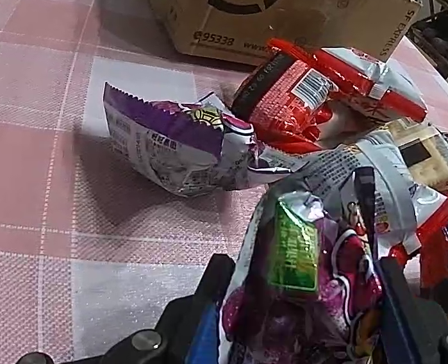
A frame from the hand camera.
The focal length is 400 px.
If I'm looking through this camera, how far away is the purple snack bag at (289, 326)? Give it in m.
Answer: Roughly 0.102 metres from the viewpoint.
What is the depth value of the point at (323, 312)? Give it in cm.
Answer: Looks like 9.8 centimetres.
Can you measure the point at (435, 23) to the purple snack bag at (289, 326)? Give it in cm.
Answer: Around 282.4 centimetres, point to point.
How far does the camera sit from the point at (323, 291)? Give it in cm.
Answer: The point at (323, 291) sits about 10.0 centimetres away.
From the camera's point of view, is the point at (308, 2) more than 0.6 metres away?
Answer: nope
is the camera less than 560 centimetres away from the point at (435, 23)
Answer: yep
